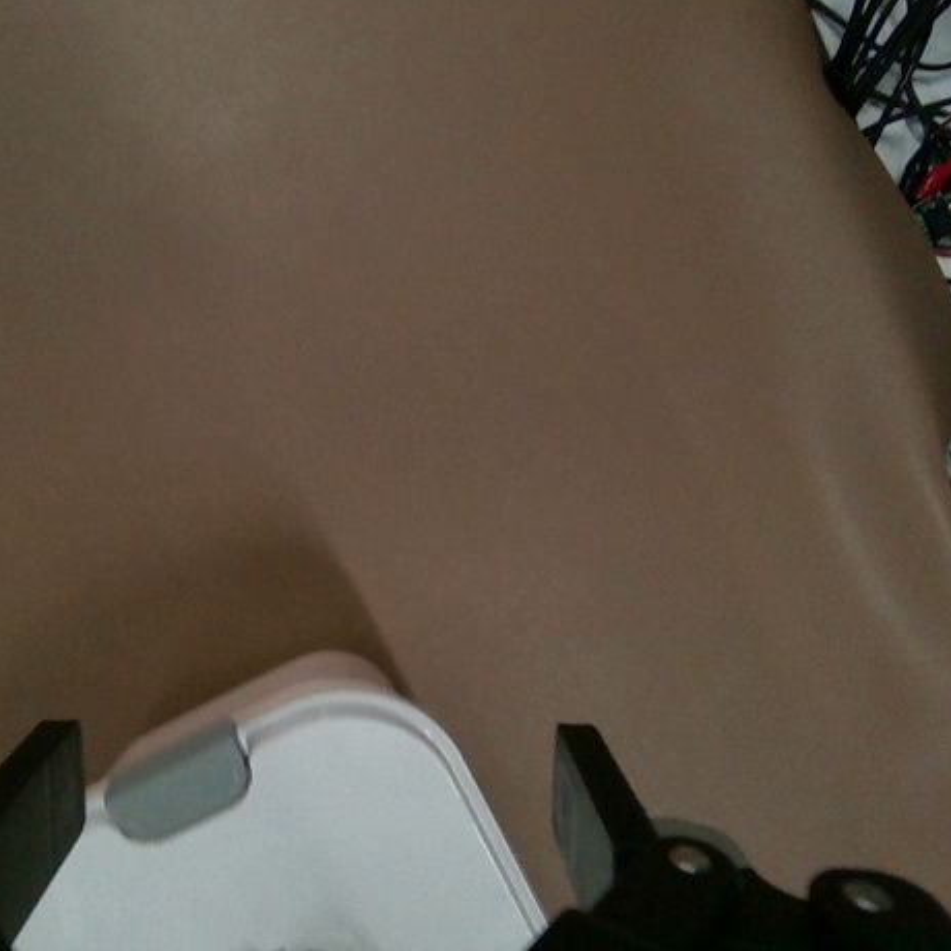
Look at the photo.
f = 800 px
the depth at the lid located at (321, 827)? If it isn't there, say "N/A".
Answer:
~36.7 cm
